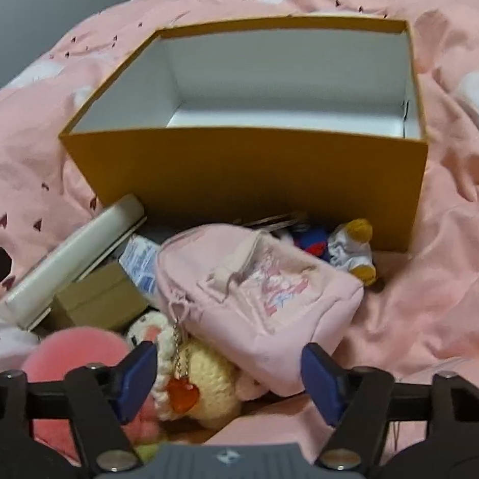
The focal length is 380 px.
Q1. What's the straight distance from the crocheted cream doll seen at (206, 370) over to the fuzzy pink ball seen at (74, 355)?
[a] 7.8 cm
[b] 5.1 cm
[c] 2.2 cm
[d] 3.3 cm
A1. [a]

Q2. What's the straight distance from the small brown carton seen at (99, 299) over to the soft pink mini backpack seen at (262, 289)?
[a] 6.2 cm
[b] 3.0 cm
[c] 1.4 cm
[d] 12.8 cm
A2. [d]

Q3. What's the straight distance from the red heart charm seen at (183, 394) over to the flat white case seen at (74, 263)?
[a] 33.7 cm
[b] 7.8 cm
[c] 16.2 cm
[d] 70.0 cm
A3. [c]

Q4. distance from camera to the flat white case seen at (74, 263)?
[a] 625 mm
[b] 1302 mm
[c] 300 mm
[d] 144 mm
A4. [c]

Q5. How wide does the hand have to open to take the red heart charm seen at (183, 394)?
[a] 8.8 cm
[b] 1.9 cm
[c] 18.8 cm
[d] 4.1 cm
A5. [b]

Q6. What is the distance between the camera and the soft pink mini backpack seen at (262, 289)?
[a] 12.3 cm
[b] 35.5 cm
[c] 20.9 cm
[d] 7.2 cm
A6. [c]

